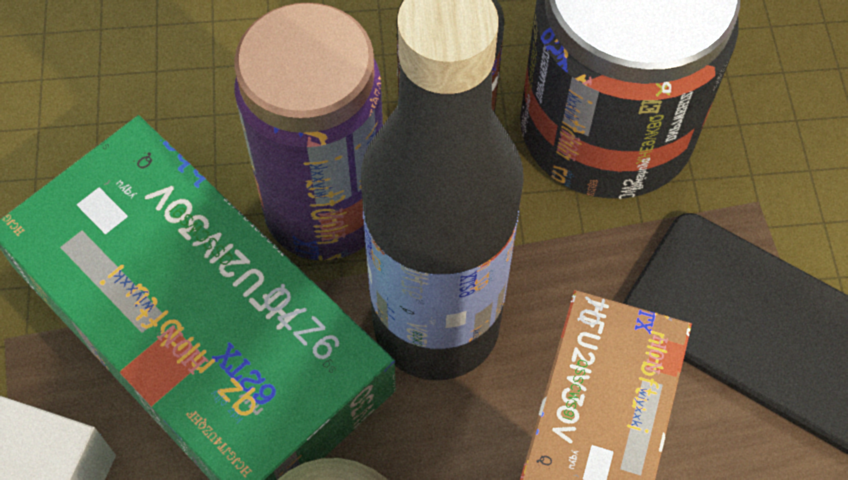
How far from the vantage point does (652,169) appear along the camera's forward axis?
1.868ft

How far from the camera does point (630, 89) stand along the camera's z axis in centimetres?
51.1

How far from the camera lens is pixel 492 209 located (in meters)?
0.43

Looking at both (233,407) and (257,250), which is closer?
(233,407)

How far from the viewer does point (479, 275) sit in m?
0.46

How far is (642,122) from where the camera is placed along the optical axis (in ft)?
1.73

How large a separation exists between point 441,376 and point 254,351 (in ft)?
0.29

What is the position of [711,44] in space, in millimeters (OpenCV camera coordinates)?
(120, -81, 501)

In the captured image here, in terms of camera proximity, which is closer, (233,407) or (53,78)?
(233,407)

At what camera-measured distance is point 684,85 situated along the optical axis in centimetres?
51.3

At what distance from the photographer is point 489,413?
21.51 inches

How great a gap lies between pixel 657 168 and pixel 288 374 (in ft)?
0.66

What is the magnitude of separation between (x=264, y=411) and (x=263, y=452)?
0.058ft

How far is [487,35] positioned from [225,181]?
27.1 centimetres

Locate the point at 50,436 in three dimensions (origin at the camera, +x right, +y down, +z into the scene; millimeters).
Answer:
(-154, 81, 497)

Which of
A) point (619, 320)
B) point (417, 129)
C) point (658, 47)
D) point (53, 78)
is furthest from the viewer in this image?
point (53, 78)

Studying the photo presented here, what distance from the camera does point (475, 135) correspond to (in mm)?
396
